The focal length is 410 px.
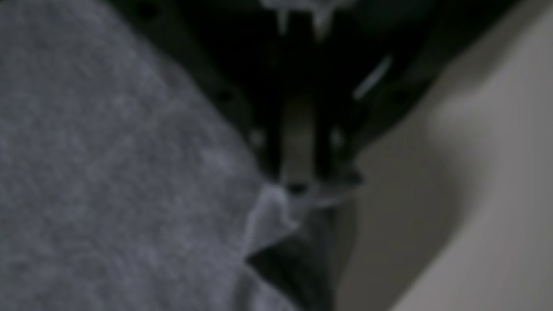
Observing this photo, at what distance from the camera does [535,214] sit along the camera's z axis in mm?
148

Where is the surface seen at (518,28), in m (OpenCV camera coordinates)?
(0.094, -0.049, 0.150)

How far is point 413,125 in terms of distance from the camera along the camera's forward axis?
158mm

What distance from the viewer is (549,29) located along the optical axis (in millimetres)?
148

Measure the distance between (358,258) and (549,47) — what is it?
10.9 centimetres

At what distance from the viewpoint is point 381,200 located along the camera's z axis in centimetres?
16.1

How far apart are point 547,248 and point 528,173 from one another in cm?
2.6

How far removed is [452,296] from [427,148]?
54 mm

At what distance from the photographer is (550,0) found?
14.8cm

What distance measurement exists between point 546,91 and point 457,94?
0.100 feet

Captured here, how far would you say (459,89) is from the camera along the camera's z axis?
0.508ft

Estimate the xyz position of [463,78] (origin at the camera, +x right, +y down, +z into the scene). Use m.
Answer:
(0.074, -0.030, 0.155)

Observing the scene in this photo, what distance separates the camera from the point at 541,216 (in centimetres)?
14.7

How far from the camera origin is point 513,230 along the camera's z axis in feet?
0.490

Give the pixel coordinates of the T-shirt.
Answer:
(2, 191)
